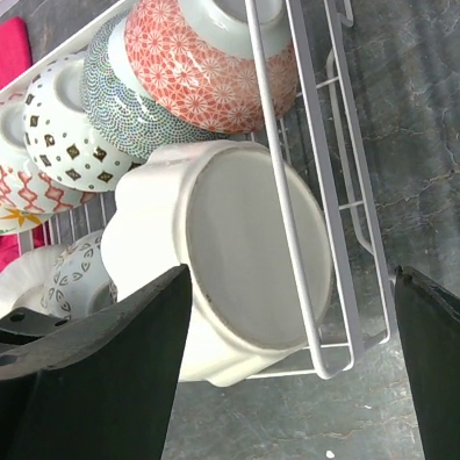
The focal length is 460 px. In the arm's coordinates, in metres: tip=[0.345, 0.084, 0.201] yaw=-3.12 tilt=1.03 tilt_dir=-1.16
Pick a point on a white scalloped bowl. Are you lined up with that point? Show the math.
White scalloped bowl: at (198, 208)
Going straight down, the gripper lands at: (441, 261)
Offset right in the picture ≈ -0.073 m
Offset up in the picture ≈ 0.029 m
Picture right, in the arm's axes = (cos(yaw), sin(yaw)) = (cos(-3.12), sin(-3.12)) = (-1.000, -0.022)
Picture up, in the arm's axes = (-sin(yaw), cos(yaw)) = (0.022, -1.000)
Move = offset right × picture right + offset up × picture up = -0.073 × (-1.000, -0.022) + 0.029 × (0.022, -1.000) = (0.074, -0.027) m
New position = tip + move = (0.345, 0.084) + (0.074, -0.027) = (0.419, 0.057) m
Distance to move = √(0.074² + (-0.027)²) = 0.079 m
Lined up (within 0.02 m)? 0.079 ≥ 0.02, so no
